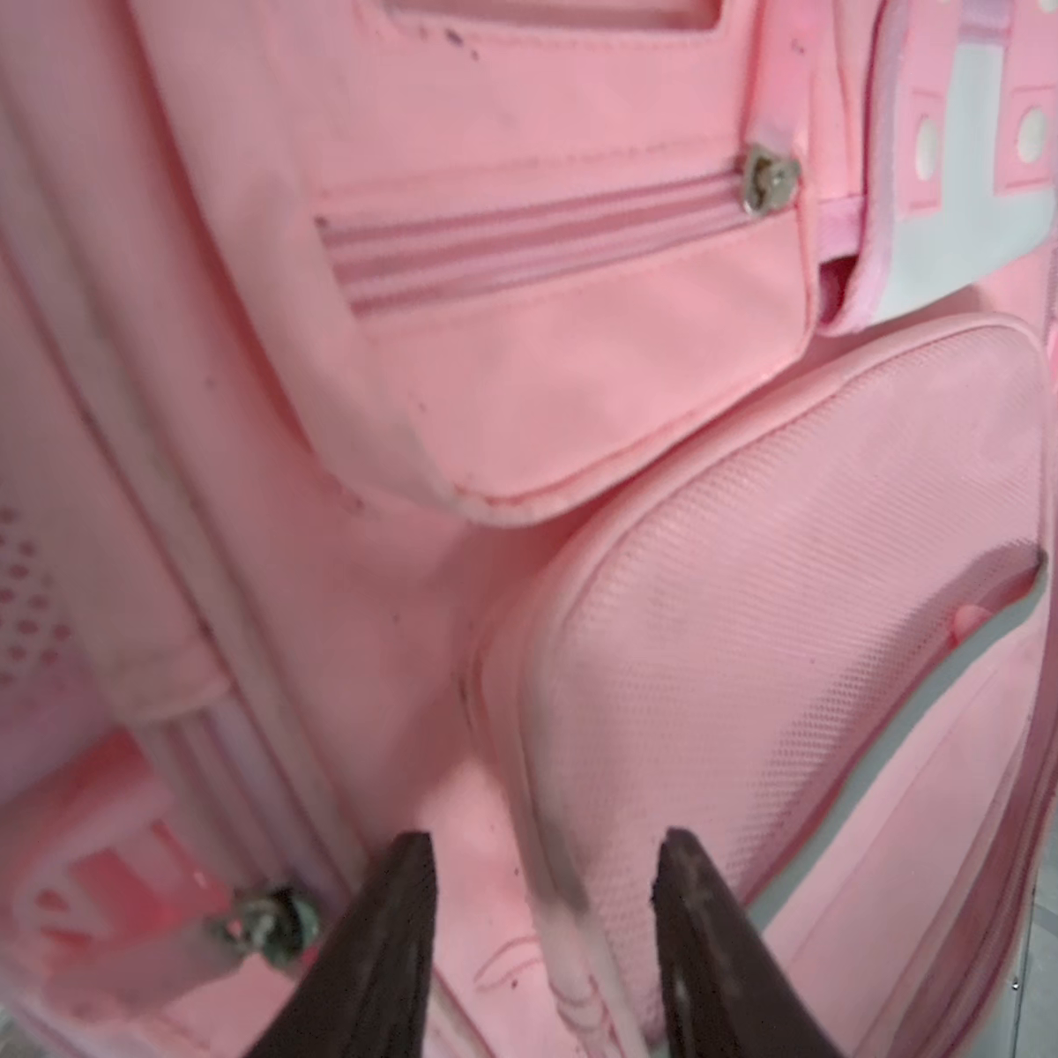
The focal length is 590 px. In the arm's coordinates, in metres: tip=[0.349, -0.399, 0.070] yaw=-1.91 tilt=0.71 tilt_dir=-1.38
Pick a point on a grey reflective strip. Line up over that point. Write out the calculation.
Grey reflective strip: pixel (1009, 619)
Where the gripper would land: (534, 852)
Offset right in the image ≈ 0.184 m
Offset up in the image ≈ 0.009 m
Image right, in the arm's axes = (cos(yaw), sin(yaw)) = (cos(-1.91), sin(-1.91)) = (-0.333, -0.943)
Image up, in the arm's axes = (-sin(yaw), cos(yaw)) = (0.943, -0.333)
Move = offset right · image right + offset up · image up = 0.184 · (-0.333, -0.943) + 0.009 · (0.943, -0.333) = (-0.053, -0.177) m
New position = tip + move = (0.349, -0.399) + (-0.053, -0.177) = (0.296, -0.576) m
Distance to move = √((-0.053)² + (-0.177)²) = 0.185 m
Lined up before moving (within 0.02 m)? 0.185 ≥ 0.02, so no
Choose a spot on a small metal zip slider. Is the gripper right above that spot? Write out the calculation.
Small metal zip slider: pixel (769, 170)
Where the gripper would land: (534, 852)
Offset right in the image ≈ 0.048 m
Offset up in the image ≈ 0.108 m
Image right, in the arm's axes = (cos(yaw), sin(yaw)) = (cos(-1.91), sin(-1.91)) = (-0.333, -0.943)
Image up, in the arm's axes = (-sin(yaw), cos(yaw)) = (0.943, -0.333)
Move = offset right · image right + offset up · image up = 0.048 · (-0.333, -0.943) + 0.108 · (0.943, -0.333) = (0.086, -0.081) m
New position = tip + move = (0.349, -0.399) + (0.086, -0.081) = (0.435, -0.480) m
Distance to move = √(0.086² + (-0.081)²) = 0.118 m
Lined up (within 0.02 m)? 0.118 ≥ 0.02, so no
